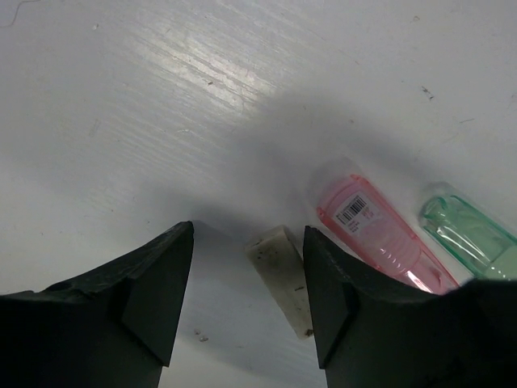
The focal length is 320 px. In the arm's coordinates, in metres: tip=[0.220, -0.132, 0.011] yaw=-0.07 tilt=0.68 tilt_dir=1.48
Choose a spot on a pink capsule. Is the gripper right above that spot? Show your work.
Pink capsule: at (371, 230)
Going straight down, the gripper lands at: (245, 230)
Error right in the image ~ 0.055 m
Error up in the image ~ 0.005 m
Image right, in the arm's axes = (cos(yaw), sin(yaw)) = (cos(-0.07), sin(-0.07)) = (0.998, -0.070)
Image up, in the arm's axes = (-sin(yaw), cos(yaw)) = (0.070, 0.998)
Move = error right * image right + error up * image up = 0.055 * (0.998, -0.070) + 0.005 * (0.070, 0.998) = (0.055, 0.001) m
New position = tip + move = (0.220, -0.132) + (0.055, 0.001) = (0.275, -0.131) m
Length of the move = sqrt(0.055**2 + 0.001**2) = 0.055 m
Lined up (within 0.02 m)? 0.055 >= 0.02, so no
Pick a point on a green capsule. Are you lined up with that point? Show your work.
Green capsule: at (468, 238)
Going straight down, the gripper lands at: (245, 230)
Error right in the image ~ 0.099 m
Error up in the image ~ 0.001 m
Image right, in the arm's axes = (cos(yaw), sin(yaw)) = (cos(-0.07), sin(-0.07)) = (0.998, -0.070)
Image up, in the arm's axes = (-sin(yaw), cos(yaw)) = (0.070, 0.998)
Move = error right * image right + error up * image up = 0.099 * (0.998, -0.070) + 0.001 * (0.070, 0.998) = (0.099, -0.006) m
New position = tip + move = (0.220, -0.132) + (0.099, -0.006) = (0.319, -0.138) m
Length of the move = sqrt(0.099**2 + (-0.006)**2) = 0.099 m
Lined up (within 0.02 m)? 0.099 >= 0.02, so no
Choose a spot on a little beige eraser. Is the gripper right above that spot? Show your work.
Little beige eraser: at (281, 275)
Going straight down, the gripper lands at: (245, 230)
Error right in the image ~ 0.016 m
Error up in the image ~ -0.018 m
Image right, in the arm's axes = (cos(yaw), sin(yaw)) = (cos(-0.07), sin(-0.07)) = (0.998, -0.070)
Image up, in the arm's axes = (-sin(yaw), cos(yaw)) = (0.070, 0.998)
Move = error right * image right + error up * image up = 0.016 * (0.998, -0.070) + (-0.018) * (0.070, 0.998) = (0.015, -0.019) m
New position = tip + move = (0.220, -0.132) + (0.015, -0.019) = (0.235, -0.151) m
Length of the move = sqrt(0.015**2 + (-0.019)**2) = 0.024 m
Lined up (within 0.02 m)? 0.024 >= 0.02, so no
